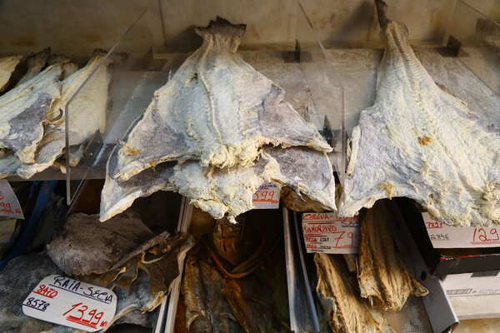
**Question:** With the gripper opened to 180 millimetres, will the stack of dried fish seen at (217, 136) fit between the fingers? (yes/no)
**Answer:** No

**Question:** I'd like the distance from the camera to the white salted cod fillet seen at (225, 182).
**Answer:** 764 millimetres

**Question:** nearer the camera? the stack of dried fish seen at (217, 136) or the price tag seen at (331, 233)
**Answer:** The stack of dried fish

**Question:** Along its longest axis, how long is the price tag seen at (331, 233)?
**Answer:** 122 millimetres

